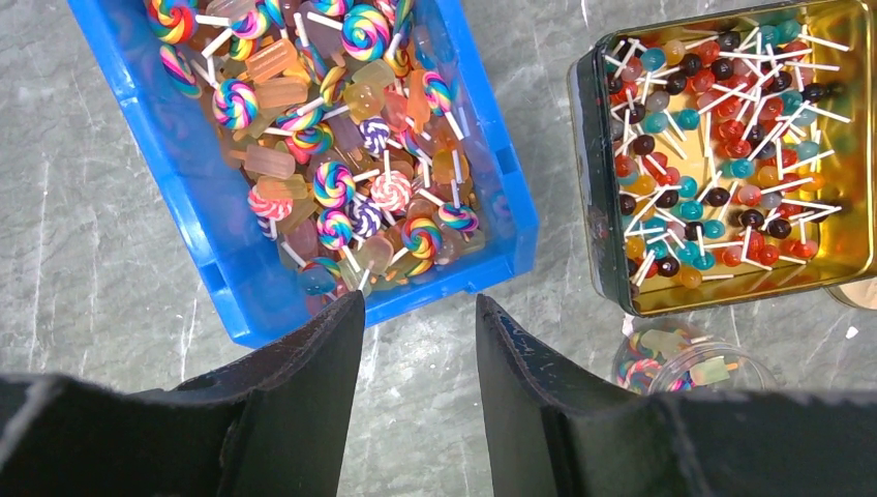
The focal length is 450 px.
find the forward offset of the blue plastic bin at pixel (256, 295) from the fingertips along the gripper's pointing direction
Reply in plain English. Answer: To be level with the blue plastic bin at pixel (256, 295), the gripper must still advance 1.7 in.
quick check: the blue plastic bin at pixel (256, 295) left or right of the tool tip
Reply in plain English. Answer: Relative to my fingers, the blue plastic bin at pixel (256, 295) is on my left.
